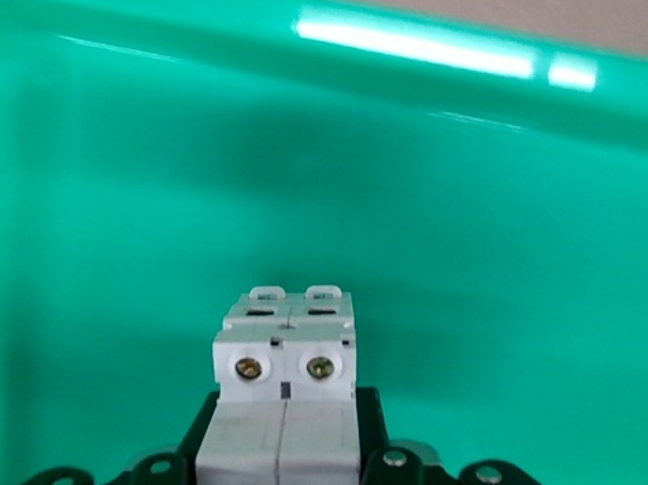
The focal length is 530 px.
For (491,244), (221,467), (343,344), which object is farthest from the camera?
(491,244)

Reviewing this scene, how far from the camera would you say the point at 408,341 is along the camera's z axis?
0.648ft

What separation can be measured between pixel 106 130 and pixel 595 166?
0.17 metres

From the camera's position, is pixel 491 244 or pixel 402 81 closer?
pixel 402 81

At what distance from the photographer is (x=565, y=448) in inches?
8.03

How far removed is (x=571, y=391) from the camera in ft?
0.65

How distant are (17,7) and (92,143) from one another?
4.8 centimetres

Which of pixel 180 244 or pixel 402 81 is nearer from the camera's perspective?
pixel 402 81

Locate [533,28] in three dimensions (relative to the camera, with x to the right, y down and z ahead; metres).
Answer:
(0.066, -0.068, 0.164)

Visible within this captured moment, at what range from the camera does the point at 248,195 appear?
0.19 m

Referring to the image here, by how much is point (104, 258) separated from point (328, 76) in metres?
0.11

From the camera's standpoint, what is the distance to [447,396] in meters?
0.20

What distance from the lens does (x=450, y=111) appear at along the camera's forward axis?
0.565 ft

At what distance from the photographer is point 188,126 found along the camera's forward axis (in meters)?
0.18

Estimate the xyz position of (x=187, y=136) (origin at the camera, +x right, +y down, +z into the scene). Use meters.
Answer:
(-0.048, -0.037, 0.184)

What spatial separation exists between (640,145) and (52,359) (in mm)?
229

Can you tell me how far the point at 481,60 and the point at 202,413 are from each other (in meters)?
0.12

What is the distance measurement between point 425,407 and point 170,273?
109 millimetres

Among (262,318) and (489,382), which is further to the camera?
(489,382)

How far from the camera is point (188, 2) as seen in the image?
0.15 m

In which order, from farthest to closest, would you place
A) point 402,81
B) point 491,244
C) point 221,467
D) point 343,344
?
1. point 491,244
2. point 402,81
3. point 343,344
4. point 221,467

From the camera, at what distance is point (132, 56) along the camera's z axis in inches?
7.00

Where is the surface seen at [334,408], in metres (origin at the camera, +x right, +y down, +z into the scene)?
(0.003, 0.041, 0.133)
